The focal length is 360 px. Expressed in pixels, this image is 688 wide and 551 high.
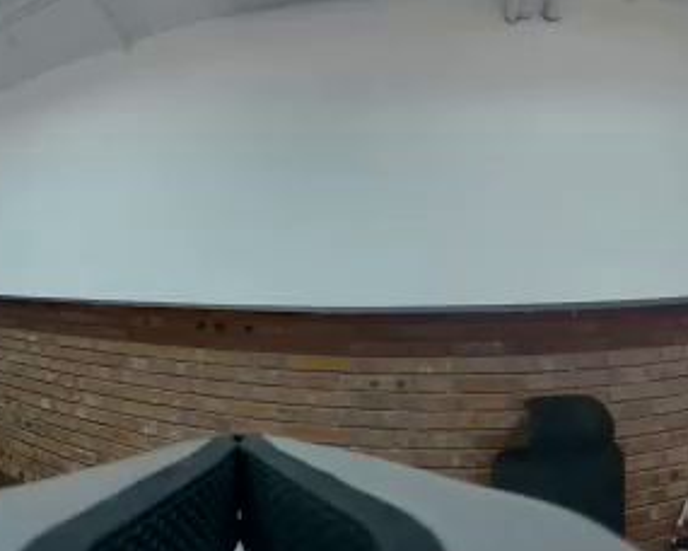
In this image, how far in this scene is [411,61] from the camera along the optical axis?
4.765 ft

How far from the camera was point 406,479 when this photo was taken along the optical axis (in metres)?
0.091

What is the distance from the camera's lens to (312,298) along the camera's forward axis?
1.147 meters

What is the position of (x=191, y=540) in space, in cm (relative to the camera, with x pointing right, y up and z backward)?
(-3.5, -6.9, -7.7)

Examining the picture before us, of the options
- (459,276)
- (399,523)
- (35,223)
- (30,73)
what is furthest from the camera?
(30,73)

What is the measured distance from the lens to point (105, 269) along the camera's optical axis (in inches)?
48.63

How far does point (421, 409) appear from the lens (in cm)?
114.1

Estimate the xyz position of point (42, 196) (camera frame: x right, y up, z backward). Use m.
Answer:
(-1.514, 0.405, -1.404)

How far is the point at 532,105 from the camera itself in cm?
132.8

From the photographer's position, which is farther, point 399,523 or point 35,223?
point 35,223

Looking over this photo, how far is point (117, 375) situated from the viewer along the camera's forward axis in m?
1.222

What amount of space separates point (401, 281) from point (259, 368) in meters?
0.557

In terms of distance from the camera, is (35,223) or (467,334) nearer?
(467,334)

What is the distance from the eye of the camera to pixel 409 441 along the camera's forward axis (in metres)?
1.110

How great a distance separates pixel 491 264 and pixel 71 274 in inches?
62.56

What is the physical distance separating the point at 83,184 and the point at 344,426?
1.560 m

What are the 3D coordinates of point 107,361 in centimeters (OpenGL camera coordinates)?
(-93.7, -36.7, -124.3)

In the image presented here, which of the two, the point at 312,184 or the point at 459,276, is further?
the point at 312,184

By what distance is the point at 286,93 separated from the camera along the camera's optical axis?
4.766 ft

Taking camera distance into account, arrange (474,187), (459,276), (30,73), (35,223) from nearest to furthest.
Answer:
(459,276) < (474,187) < (35,223) < (30,73)

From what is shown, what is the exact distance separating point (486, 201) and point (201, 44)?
162.9 centimetres

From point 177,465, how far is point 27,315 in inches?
76.60

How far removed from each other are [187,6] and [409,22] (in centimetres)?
121.9
